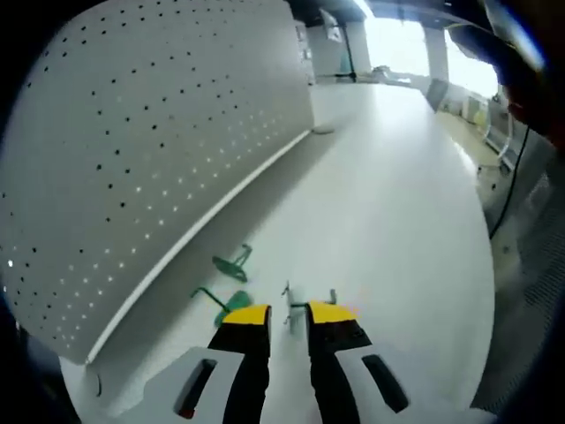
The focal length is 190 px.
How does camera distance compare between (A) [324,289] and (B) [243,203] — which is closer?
(A) [324,289]

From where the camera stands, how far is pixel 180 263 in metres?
0.208

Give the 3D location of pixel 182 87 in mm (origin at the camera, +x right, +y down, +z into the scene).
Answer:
(-124, -156, 162)

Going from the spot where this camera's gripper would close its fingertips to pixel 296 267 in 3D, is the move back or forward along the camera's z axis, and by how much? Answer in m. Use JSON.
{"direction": "forward", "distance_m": 0.054}

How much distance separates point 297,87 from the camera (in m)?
0.347

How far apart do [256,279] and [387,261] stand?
0.426ft

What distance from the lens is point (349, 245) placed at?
0.183 m

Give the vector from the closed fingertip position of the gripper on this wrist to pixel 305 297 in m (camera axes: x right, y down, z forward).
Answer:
(0.020, 0.021, 0.030)

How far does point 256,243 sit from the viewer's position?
8.31 inches

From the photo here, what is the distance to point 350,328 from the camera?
70 mm

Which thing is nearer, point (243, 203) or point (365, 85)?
point (243, 203)

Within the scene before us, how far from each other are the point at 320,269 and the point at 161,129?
229 mm

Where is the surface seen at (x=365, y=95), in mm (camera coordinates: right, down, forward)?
(420, -630, 775)

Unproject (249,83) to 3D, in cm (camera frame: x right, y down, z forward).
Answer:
(-5.7, -21.2, 24.4)

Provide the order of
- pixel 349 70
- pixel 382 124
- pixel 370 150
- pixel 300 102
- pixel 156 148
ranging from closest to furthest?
pixel 156 148
pixel 370 150
pixel 300 102
pixel 382 124
pixel 349 70

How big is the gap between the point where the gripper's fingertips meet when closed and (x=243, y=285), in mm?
65

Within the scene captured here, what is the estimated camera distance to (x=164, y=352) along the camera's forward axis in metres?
0.122

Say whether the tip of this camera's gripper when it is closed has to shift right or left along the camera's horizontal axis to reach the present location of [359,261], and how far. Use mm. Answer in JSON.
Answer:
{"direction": "right", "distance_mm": 74}

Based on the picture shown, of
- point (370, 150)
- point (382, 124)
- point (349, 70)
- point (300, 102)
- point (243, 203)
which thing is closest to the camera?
point (243, 203)

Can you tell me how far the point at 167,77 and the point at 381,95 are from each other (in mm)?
1040

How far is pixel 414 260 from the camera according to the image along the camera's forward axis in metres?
0.150

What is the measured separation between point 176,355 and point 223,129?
285mm

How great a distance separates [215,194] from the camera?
263 millimetres

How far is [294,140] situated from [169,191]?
0.953 ft

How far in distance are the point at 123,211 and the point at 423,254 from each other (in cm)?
32.2

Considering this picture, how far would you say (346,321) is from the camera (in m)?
0.076

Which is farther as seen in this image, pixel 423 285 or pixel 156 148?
pixel 156 148
